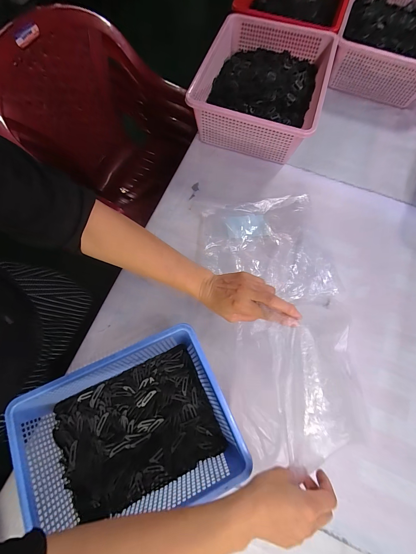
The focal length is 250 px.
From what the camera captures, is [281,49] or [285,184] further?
[281,49]

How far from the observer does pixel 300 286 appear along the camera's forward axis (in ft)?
1.607

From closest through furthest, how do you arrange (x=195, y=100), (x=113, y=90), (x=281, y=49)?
1. (x=195, y=100)
2. (x=281, y=49)
3. (x=113, y=90)

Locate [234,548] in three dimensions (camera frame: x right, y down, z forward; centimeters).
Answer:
(2.8, 28.6, 26.1)

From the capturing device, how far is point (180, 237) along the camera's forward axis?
1.941 ft

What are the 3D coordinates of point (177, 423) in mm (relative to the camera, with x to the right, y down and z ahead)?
(-53, 254, 428)

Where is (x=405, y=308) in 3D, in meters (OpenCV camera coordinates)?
(0.426, 0.067, 0.537)

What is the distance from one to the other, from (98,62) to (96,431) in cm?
93.6

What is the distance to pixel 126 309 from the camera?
52.4cm

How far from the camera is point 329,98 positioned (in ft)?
2.458

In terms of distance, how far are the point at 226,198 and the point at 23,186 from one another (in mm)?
457

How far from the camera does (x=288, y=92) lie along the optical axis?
64.6 cm

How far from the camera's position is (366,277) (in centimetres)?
55.9

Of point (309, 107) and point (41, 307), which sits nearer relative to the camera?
point (41, 307)

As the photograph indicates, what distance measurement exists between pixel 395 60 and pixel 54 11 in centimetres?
89.3

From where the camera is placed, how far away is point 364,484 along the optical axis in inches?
17.03

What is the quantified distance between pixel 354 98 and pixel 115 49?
2.359 ft

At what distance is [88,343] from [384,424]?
0.587m

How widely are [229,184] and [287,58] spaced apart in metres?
0.406

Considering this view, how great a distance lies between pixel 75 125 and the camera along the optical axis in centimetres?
71.2

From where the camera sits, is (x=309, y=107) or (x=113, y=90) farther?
(x=113, y=90)

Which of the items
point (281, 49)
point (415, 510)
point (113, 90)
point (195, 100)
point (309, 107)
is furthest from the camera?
point (113, 90)

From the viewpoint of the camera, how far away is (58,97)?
67.1 centimetres
